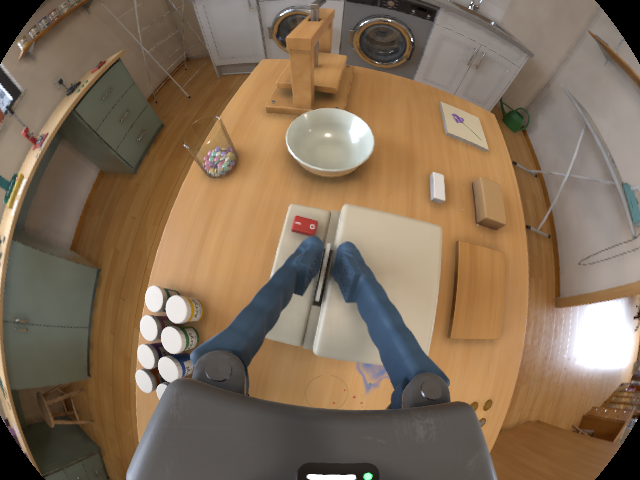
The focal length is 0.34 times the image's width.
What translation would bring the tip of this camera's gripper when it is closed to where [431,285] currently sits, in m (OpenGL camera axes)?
(0.095, -0.028, -0.004)

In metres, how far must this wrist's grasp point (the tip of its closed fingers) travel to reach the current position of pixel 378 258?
0.046

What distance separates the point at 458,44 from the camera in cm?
86.5

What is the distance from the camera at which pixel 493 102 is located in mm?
1168

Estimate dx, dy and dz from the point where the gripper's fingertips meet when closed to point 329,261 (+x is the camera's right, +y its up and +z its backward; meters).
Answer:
(0.004, -0.010, -0.059)

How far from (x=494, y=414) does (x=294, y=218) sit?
0.506 m

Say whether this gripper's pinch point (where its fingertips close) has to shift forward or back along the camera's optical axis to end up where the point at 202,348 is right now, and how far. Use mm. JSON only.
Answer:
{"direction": "back", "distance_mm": 109}

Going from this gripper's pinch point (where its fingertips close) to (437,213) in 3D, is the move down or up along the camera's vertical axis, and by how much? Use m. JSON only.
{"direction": "up", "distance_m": 0.059}

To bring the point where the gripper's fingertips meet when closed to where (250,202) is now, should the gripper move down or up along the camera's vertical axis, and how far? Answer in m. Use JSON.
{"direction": "up", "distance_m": 0.073}

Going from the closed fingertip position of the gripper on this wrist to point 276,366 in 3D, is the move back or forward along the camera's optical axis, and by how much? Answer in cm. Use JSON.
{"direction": "forward", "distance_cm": 9.1}

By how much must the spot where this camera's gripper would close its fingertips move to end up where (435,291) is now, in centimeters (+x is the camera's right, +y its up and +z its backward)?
(9.9, -3.4, -0.2)

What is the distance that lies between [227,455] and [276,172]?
36.5 centimetres

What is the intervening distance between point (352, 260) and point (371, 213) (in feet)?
0.219

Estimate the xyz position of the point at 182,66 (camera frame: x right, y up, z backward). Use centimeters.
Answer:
(-166.3, 209.8, -169.6)

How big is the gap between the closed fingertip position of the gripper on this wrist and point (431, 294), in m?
0.101

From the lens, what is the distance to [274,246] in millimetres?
316

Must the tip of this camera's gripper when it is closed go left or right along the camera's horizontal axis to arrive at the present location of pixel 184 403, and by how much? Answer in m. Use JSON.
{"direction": "left", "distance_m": 0.041}

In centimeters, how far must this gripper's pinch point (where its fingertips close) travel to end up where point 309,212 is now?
6.6

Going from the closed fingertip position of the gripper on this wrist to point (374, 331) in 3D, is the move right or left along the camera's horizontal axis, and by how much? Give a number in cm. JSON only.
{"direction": "right", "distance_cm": 2.3}

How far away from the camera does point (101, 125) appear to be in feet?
2.477
